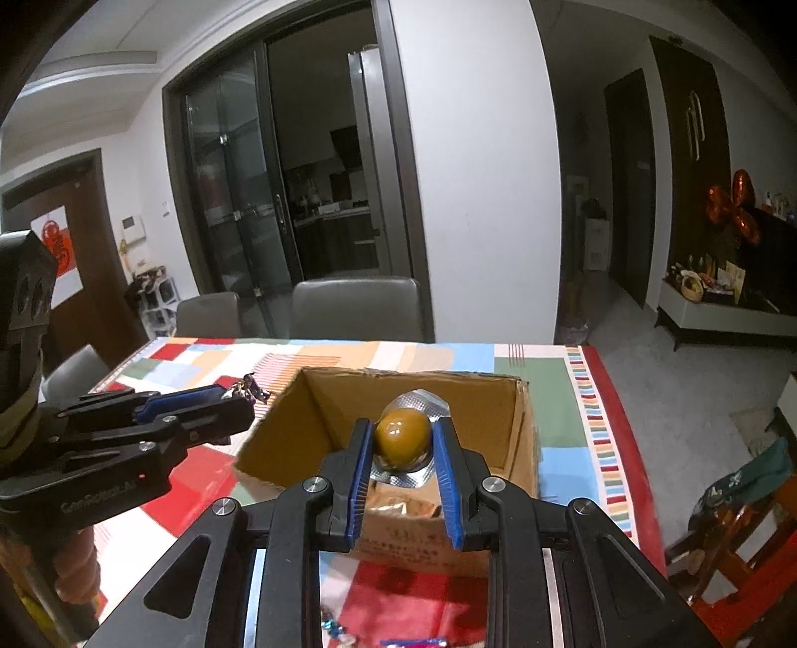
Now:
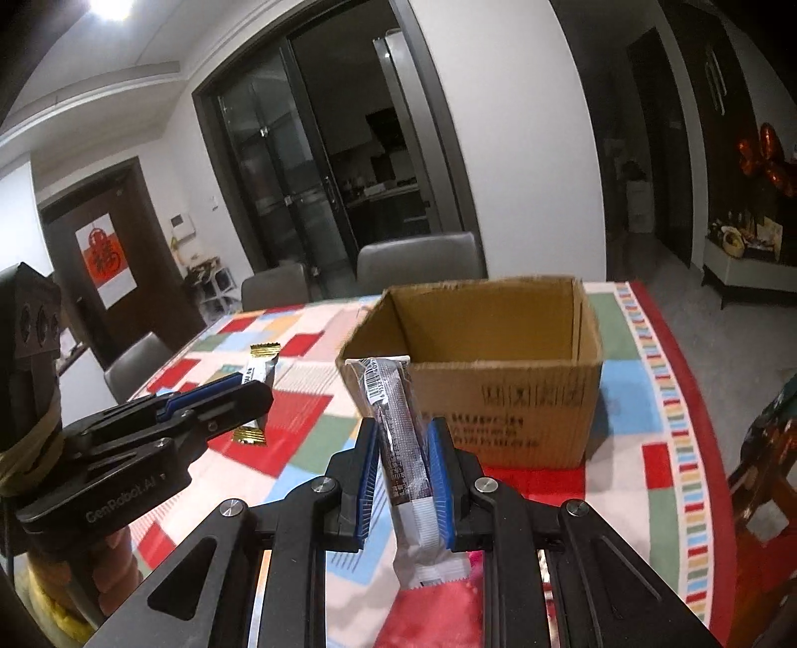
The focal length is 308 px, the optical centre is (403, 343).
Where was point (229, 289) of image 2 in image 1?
[172, 302]
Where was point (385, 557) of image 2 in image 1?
hidden
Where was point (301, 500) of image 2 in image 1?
on the gripper
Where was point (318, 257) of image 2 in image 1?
[261, 276]
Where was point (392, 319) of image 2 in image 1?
[306, 400]
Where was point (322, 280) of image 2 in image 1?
[264, 301]
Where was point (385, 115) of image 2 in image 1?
[350, 133]
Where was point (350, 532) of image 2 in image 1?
on the gripper
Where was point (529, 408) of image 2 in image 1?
[445, 546]
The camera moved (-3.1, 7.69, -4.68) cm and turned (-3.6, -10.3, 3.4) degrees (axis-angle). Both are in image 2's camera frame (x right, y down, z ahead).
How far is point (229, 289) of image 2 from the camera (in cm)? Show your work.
In image 1: (172, 302)
Lens distortion: too large to triangulate
Estimated depth ≈ 204.1 cm
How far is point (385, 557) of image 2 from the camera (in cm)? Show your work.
In image 1: hidden, so can't triangulate
Estimated depth ≈ 24.8 cm
